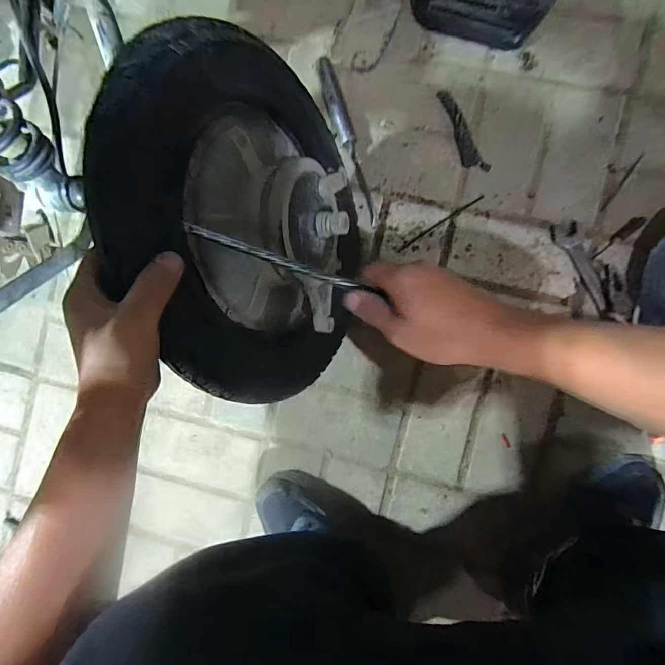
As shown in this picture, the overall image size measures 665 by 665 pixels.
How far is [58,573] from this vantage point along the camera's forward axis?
23.0cm

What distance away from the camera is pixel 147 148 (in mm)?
281

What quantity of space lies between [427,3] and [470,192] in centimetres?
26.9

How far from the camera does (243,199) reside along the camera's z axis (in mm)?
372

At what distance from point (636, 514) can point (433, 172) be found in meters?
0.522

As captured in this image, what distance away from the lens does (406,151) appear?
57.2 centimetres

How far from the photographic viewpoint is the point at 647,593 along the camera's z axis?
351 mm

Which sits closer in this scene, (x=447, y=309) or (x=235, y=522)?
(x=447, y=309)

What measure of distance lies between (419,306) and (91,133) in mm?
252

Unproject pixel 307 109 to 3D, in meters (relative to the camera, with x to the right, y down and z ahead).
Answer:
(-0.029, -0.261, 0.460)

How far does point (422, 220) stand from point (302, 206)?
0.252m

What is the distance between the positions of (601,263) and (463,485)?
1.201 ft

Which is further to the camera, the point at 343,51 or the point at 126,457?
the point at 343,51

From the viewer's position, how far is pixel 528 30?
55.0 cm

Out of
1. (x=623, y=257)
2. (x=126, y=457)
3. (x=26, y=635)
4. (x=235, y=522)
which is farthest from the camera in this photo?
(x=235, y=522)

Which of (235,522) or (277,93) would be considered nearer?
(277,93)

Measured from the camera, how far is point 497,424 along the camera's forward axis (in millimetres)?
565

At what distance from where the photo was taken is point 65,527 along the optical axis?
23.7 cm

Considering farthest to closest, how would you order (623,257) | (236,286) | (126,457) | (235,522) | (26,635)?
(235,522), (623,257), (236,286), (126,457), (26,635)

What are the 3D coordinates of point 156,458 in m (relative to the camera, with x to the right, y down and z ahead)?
(-0.276, 0.199, 0.618)

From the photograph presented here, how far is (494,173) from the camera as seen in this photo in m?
0.559

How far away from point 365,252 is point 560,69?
372 mm

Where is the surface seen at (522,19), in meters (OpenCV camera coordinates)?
(0.261, -0.430, 0.540)
